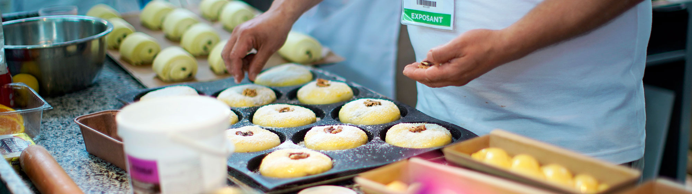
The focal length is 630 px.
Q1. Identify the one closer to the camera: the yellow dough ball seen at 294,163 or the muffin tin cavity seen at 303,131.
(A) the yellow dough ball
(B) the muffin tin cavity
A1. A

Q2. How much does the yellow dough ball seen at 294,163 measure along its longest side?
(A) 0.093 m
(B) 0.048 m
A2. A

Q3. How big is the muffin tin cavity seen at 303,131 along its longest side?
(A) 0.409 m
(B) 0.126 m
(C) 0.070 m
(D) 0.227 m
A3. B

